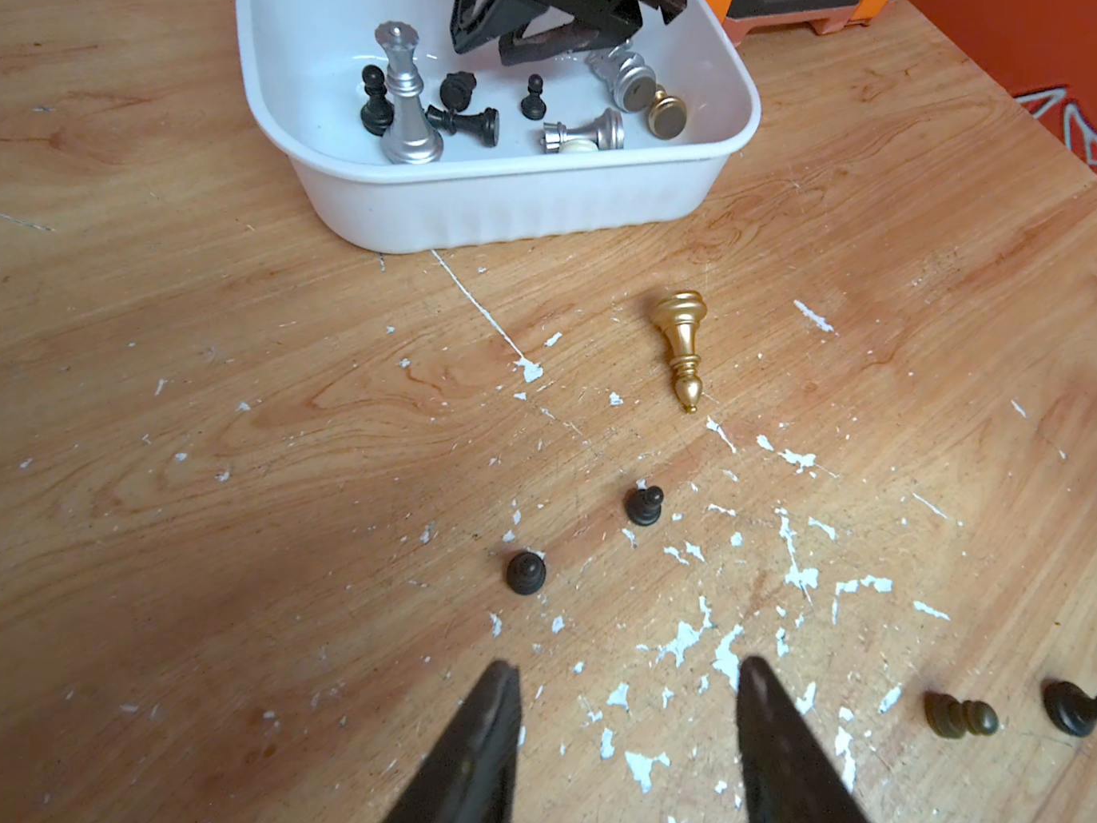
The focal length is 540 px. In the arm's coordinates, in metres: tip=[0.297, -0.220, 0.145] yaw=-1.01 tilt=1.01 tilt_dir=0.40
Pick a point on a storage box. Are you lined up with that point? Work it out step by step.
Storage box: pixel (514, 206)
Where the gripper would land, going straight down: (545, 699)
Offset right in the image ≈ -0.033 m
Offset up in the image ≈ 0.196 m
Image right, in the arm's axes = (cos(yaw), sin(yaw)) = (cos(-1.01), sin(-1.01)) = (0.532, -0.847)
Image up, in the arm's axes = (-sin(yaw), cos(yaw)) = (0.847, 0.532)
Move = offset right × image right + offset up × image up = -0.033 × (0.532, -0.847) + 0.196 × (0.847, 0.532) = (0.148, 0.132) m
Goal = tip + move = (0.297, -0.220) + (0.148, 0.132) = (0.445, -0.088) m
Length of the move = √(0.148² + 0.132²) = 0.198 m
Lined up (within 0.02 m)? 0.198 ≥ 0.02, so no
